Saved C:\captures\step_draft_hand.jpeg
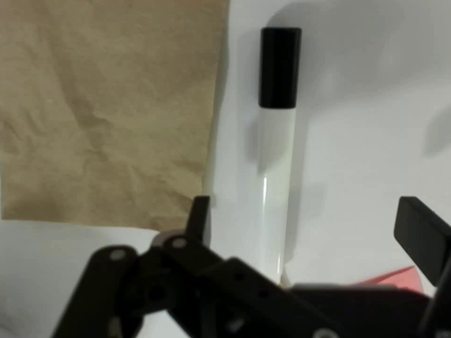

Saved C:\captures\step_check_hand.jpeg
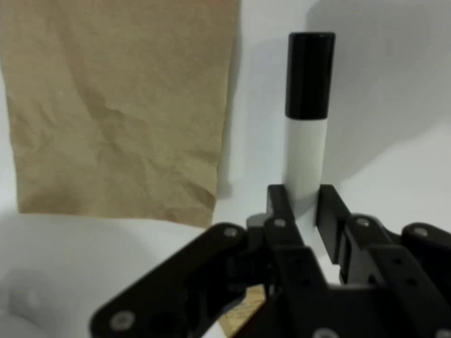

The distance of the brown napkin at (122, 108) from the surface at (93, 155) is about 1.1 in.
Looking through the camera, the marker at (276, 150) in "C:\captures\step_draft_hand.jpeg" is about 6.9 in away.
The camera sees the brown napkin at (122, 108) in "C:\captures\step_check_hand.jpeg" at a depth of 6.4 in.
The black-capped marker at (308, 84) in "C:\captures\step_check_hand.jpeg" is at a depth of 5.4 in.
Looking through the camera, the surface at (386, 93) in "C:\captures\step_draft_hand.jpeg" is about 6.8 in away.
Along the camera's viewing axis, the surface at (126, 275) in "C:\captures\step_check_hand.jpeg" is 8.2 in out.
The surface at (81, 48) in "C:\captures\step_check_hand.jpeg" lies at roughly 6.0 in from the camera.
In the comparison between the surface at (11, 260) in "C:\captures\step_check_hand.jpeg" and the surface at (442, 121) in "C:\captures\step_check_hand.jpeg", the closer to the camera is the surface at (442, 121) in "C:\captures\step_check_hand.jpeg".
